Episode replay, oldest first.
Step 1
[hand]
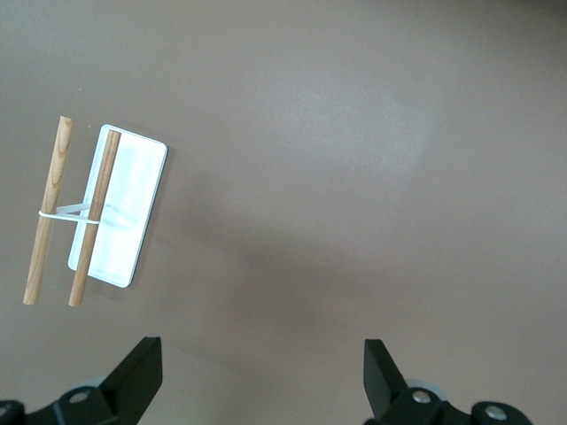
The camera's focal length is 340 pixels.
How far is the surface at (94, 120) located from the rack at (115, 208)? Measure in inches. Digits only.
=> 5.5
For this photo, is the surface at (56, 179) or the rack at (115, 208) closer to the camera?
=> surface at (56, 179)
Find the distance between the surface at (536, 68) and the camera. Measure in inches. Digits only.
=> 18.1
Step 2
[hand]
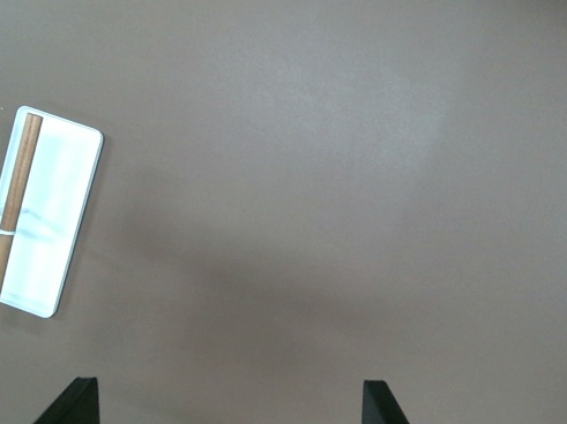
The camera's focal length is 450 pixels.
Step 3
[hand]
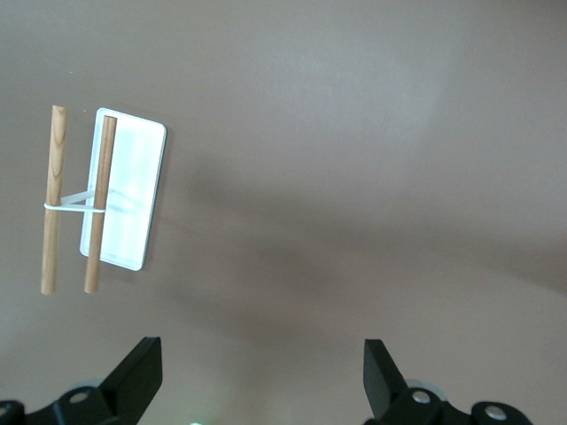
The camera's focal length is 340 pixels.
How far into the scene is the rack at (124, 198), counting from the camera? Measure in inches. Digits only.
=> 21.1
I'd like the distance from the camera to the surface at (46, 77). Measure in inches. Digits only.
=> 20.0
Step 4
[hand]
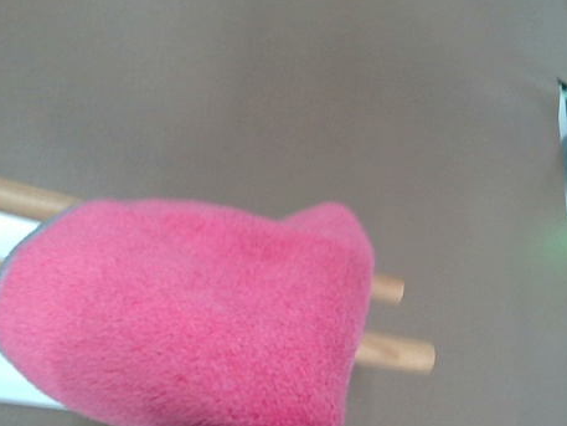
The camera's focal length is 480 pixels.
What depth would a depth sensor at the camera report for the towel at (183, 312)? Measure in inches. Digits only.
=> 5.9
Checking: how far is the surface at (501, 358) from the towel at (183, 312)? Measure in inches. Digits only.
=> 13.0
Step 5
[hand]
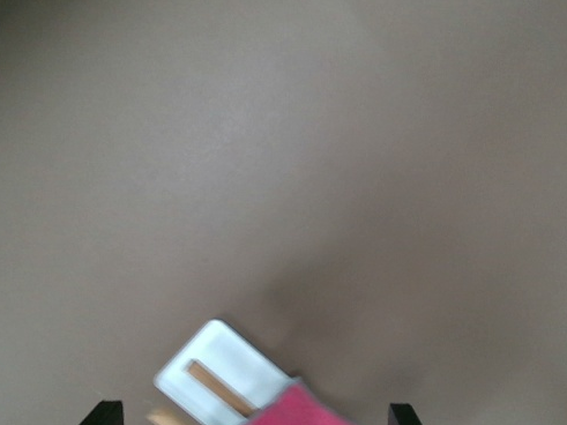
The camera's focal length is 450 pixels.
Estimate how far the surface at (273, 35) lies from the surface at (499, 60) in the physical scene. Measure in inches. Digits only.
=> 10.4
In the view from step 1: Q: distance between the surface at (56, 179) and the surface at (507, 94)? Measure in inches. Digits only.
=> 23.4
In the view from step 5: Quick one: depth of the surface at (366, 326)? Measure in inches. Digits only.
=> 21.0
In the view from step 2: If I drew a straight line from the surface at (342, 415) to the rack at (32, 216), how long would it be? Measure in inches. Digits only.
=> 17.6
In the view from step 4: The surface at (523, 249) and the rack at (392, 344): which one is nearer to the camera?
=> rack at (392, 344)
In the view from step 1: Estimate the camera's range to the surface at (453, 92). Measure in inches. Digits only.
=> 18.6
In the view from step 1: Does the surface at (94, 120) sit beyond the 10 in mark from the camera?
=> yes
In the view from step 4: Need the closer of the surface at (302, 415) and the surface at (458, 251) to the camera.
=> surface at (302, 415)
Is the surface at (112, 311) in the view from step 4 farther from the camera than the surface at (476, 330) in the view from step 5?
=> no
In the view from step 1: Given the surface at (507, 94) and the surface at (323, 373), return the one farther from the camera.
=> surface at (323, 373)
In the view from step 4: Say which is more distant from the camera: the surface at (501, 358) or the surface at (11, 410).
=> surface at (501, 358)
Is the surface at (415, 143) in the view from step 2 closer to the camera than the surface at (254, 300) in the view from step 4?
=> no
